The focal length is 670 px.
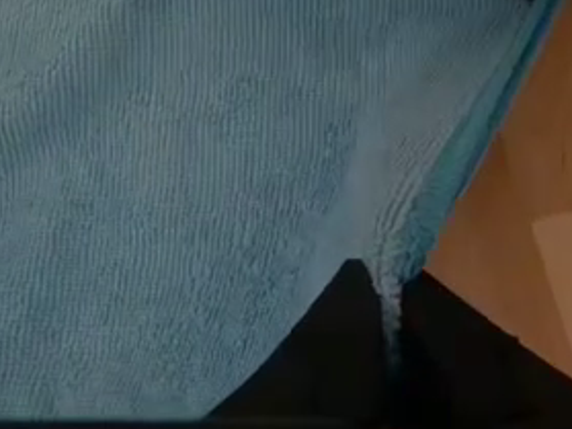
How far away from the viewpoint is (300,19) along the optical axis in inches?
7.53

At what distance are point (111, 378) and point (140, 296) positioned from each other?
23 mm

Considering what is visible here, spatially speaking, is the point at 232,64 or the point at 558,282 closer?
the point at 558,282

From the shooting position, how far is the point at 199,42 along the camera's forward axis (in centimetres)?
19.6

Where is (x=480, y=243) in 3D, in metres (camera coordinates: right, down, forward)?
(0.052, 0.008, 0.173)

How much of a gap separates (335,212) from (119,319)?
6.6 centimetres

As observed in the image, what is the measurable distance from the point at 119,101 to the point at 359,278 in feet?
0.41

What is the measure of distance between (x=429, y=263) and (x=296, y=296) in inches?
1.43

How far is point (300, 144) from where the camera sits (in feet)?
0.60

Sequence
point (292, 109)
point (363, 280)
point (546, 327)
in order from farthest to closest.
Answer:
point (292, 109) → point (546, 327) → point (363, 280)

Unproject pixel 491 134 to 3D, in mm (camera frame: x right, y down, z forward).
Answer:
(53, -21, 167)

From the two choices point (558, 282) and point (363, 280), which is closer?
point (363, 280)

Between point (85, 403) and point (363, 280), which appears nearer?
point (363, 280)

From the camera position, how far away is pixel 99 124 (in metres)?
0.20

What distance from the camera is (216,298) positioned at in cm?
18.2

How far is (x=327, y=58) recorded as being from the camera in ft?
0.62

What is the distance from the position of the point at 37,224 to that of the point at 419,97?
114mm

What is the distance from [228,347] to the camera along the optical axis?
0.18m

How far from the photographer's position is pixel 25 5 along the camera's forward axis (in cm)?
21.1

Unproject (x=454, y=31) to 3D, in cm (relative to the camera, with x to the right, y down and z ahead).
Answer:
(4.7, -5.1, 18.0)

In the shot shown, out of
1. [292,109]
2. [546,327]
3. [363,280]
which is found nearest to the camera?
[363,280]

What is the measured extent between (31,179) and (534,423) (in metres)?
0.17

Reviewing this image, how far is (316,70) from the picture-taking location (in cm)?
18.8
